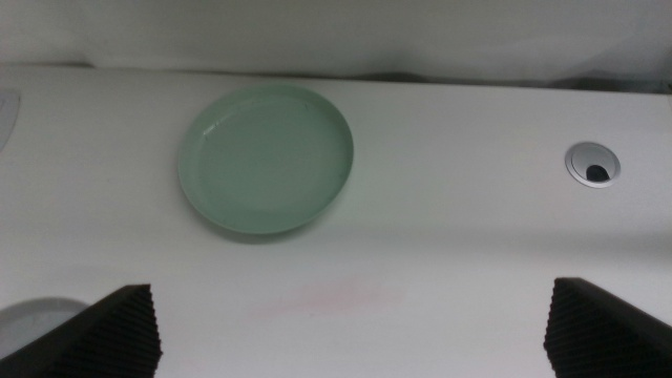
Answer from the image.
Where would you grab the round grey grommet near x=591, y=161, its right or left side, to pull it out toward the nearest side edge of the image?
(A) right (B) left
Answer: (A) right
Centered and lined up on top of the green bowl near x=265, y=164, would the round grey grommet near x=591, y=161 extend past both ends of it?
(A) no (B) yes
Answer: (A) no
If told to leave out the narrower object, which of the round grey grommet near x=591, y=161 or the green bowl near x=265, y=164 would you keep?
(A) the round grey grommet (B) the green bowl
Answer: (B) the green bowl
